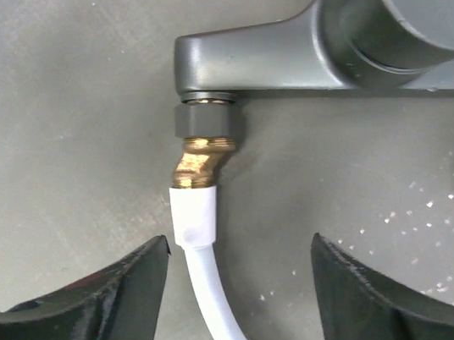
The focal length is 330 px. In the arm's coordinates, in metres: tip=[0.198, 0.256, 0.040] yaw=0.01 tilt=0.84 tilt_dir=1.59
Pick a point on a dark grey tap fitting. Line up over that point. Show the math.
Dark grey tap fitting: pixel (317, 44)
Going straight down, the gripper lands at: (241, 235)
Offset right in the picture ≈ 0.031 m
Offset up in the picture ≈ 0.084 m
Picture right, in the arm's axes = (cos(yaw), sin(yaw)) = (cos(0.01), sin(0.01)) = (1.000, 0.010)
Picture up, in the arm's axes = (-sin(yaw), cos(yaw)) = (-0.010, 1.000)
Move = offset right × picture right + offset up × picture up = 0.031 × (1.000, 0.010) + 0.084 × (-0.010, 1.000) = (0.030, 0.084) m
Goal = tip + move = (0.198, 0.256) + (0.030, 0.084) = (0.228, 0.340) m
Distance to move = √(0.030² + 0.084²) = 0.089 m
Lined up before the move (within 0.02 m)? 0.089 ≥ 0.02, so no
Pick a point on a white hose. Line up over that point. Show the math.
White hose: pixel (200, 272)
Going straight down, the gripper lands at: (241, 235)
Offset right in the picture ≈ -0.020 m
Offset up in the picture ≈ -0.018 m
Picture right, in the arm's axes = (cos(yaw), sin(yaw)) = (cos(0.01), sin(0.01)) = (1.000, 0.010)
Picture up, in the arm's axes = (-sin(yaw), cos(yaw)) = (-0.010, 1.000)
Move = offset right × picture right + offset up × picture up = -0.020 × (1.000, 0.010) + (-0.018) × (-0.010, 1.000) = (-0.020, -0.018) m
Goal = tip + move = (0.198, 0.256) + (-0.020, -0.018) = (0.178, 0.238) m
Distance to move = √((-0.020)² + (-0.018)²) = 0.027 m
Lined up before the move (within 0.02 m)? 0.027 ≥ 0.02, so no
